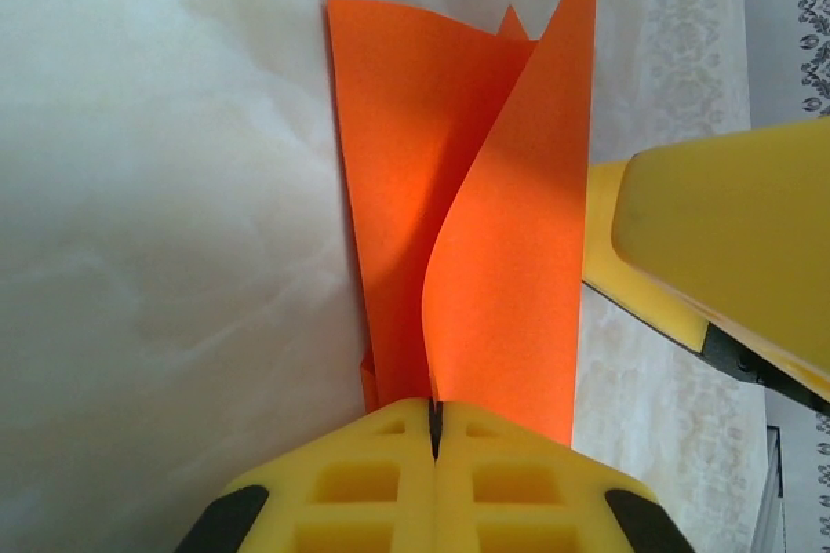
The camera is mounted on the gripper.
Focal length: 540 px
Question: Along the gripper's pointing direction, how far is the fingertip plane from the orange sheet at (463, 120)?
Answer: 4.0 centimeters

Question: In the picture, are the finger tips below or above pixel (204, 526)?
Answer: above

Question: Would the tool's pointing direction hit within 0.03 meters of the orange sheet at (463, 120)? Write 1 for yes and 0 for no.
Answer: 0

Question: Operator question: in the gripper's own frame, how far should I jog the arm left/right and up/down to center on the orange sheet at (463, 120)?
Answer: 0.5 centimeters to the right / 4.4 centimeters up

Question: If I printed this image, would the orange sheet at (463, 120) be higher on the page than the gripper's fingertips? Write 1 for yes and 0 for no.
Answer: 1

